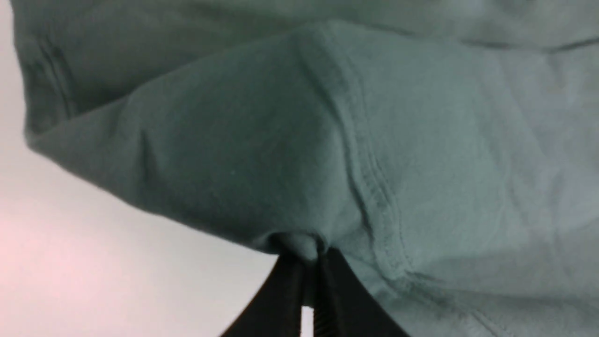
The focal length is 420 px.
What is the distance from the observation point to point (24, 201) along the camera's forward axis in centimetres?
20.1

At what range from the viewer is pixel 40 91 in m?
0.18

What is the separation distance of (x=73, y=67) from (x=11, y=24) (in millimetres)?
31

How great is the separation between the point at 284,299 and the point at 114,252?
0.512ft

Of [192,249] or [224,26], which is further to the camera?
[192,249]

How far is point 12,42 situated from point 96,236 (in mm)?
94

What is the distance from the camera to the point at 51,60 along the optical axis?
176 mm

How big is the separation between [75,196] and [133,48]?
0.08 meters

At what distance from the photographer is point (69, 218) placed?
0.21 m

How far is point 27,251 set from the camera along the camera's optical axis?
20.9 centimetres

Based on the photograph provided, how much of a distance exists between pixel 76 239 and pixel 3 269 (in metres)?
0.04

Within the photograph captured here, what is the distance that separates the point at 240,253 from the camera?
0.719 feet

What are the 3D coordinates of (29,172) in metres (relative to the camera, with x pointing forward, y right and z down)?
(0.197, -0.126, -0.001)

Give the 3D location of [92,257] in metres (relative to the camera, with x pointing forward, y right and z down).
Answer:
(0.213, -0.105, 0.042)

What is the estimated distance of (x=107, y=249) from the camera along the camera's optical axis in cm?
21.2

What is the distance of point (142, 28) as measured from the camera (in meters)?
0.18

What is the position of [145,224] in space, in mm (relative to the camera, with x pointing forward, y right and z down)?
(210, -77, 25)

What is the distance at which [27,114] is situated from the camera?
0.613ft

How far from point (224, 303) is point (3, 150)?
12.8cm

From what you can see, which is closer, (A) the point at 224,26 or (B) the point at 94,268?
(A) the point at 224,26
